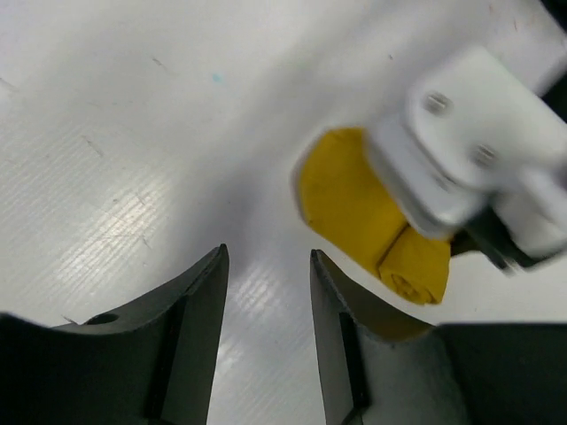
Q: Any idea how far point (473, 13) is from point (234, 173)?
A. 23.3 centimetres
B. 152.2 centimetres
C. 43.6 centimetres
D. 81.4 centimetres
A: A. 23.3 centimetres
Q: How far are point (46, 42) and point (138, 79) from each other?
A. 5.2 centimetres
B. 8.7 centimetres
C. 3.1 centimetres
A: A. 5.2 centimetres
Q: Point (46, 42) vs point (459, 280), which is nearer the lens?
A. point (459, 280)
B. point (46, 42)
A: B. point (46, 42)
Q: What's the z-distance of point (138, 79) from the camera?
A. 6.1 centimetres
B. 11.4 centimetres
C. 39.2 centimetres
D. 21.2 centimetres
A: D. 21.2 centimetres
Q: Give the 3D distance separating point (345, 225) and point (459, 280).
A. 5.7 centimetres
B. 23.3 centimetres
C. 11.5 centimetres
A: C. 11.5 centimetres
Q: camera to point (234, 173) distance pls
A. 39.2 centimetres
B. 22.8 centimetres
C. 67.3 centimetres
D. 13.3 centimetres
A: B. 22.8 centimetres
